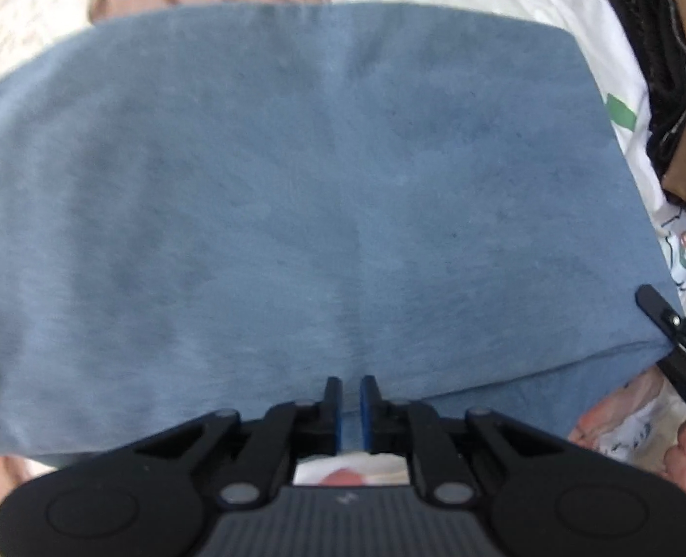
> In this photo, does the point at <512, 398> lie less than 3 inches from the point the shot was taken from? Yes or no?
no
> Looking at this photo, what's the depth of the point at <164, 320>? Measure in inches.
7.0
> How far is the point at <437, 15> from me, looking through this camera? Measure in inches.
8.0
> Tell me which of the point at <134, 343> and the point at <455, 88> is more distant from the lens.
point at <455, 88>
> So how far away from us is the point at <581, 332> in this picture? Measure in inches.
7.7
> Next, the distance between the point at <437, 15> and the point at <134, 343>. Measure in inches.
11.4
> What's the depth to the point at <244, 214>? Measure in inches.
7.4
